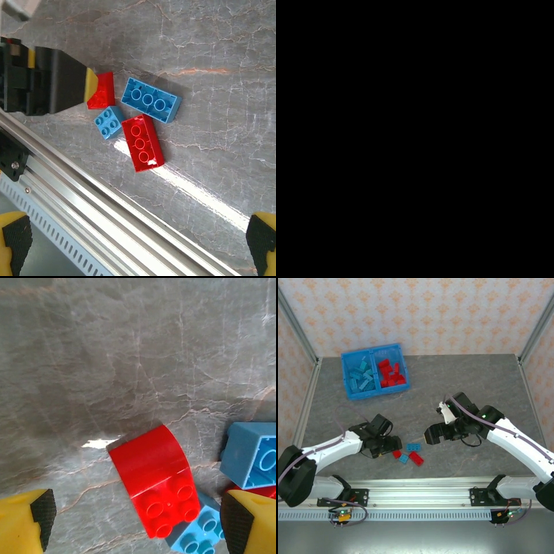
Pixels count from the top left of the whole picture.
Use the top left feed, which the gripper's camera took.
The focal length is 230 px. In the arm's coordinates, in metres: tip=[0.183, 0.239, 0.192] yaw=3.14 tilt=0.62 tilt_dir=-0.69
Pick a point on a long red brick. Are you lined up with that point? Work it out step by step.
Long red brick: pixel (143, 142)
Where the gripper would land if lowered vertically: (216, 158)
Offset right in the image ≈ -0.082 m
Offset up in the image ≈ 0.016 m
Image right, in the arm's axes = (cos(yaw), sin(yaw)) = (cos(3.14), sin(3.14)) = (-1.000, 0.002)
Image up, in the arm's axes = (-sin(yaw), cos(yaw)) = (-0.002, -1.000)
Move = offset right × image right + offset up × image up = -0.082 × (-1.000, 0.002) + 0.016 × (-0.002, -1.000) = (0.082, -0.016) m
New position = tip + move = (0.183, 0.239) + (0.082, -0.016) = (0.265, 0.223) m
Distance to move = √(0.082² + (-0.016)²) = 0.084 m
Lined up (within 0.02 m)? 0.084 ≥ 0.02, so no
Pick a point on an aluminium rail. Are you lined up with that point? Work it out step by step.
Aluminium rail: pixel (123, 214)
Where the gripper would land if lowered vertically: (216, 158)
Offset right in the image ≈ -0.122 m
Offset up in the image ≈ -0.088 m
Image right, in the arm's axes = (cos(yaw), sin(yaw)) = (cos(3.14), sin(3.14)) = (-1.000, 0.002)
Image up, in the arm's axes = (-sin(yaw), cos(yaw)) = (-0.002, -1.000)
Move = offset right × image right + offset up × image up = -0.122 × (-1.000, 0.002) + (-0.088) × (-0.002, -1.000) = (0.122, 0.088) m
New position = tip + move = (0.183, 0.239) + (0.122, 0.088) = (0.305, 0.327) m
Distance to move = √(0.122² + 0.088²) = 0.150 m
Lined up (within 0.02 m)? 0.150 ≥ 0.02, so no
